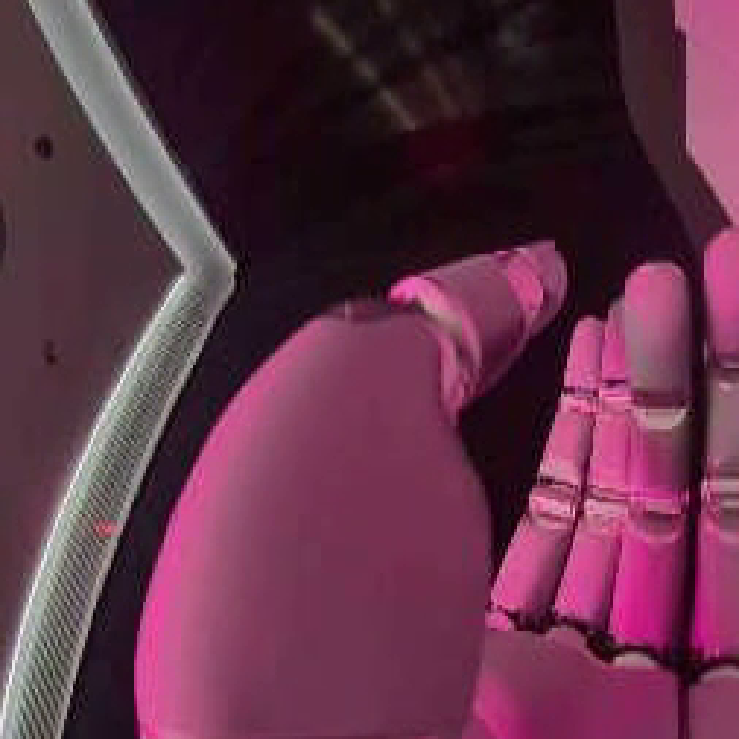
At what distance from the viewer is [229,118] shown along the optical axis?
1.505m

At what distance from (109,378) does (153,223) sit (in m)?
0.545

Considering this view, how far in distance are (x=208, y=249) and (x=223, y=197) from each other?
24.9 centimetres

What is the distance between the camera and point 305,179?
1.512 m

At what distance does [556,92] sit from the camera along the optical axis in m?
0.974

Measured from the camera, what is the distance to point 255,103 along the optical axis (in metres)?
1.422

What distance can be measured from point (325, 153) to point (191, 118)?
0.666 metres

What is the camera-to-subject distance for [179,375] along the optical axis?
1.494 meters

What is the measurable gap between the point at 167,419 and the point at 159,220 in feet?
2.173

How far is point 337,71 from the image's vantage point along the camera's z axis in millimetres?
1228

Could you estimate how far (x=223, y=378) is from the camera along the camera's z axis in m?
1.346

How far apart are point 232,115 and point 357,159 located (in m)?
0.565

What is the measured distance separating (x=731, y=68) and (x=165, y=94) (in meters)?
1.959

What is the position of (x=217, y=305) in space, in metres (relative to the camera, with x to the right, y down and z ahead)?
(-0.647, -0.218, 1.654)

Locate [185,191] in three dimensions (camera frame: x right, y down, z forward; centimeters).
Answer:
(-83.8, -62.6, 166.2)

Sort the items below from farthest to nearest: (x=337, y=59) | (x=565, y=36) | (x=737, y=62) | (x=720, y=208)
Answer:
(x=337, y=59)
(x=565, y=36)
(x=720, y=208)
(x=737, y=62)

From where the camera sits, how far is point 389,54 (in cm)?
112.6

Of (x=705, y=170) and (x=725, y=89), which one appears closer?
(x=725, y=89)

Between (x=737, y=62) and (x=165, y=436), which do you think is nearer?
(x=737, y=62)

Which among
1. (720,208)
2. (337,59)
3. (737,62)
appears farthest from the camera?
(337,59)

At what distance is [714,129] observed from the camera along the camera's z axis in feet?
0.793

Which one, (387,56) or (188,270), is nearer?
(387,56)

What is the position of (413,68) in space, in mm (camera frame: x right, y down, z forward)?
(103, -759, 1128)
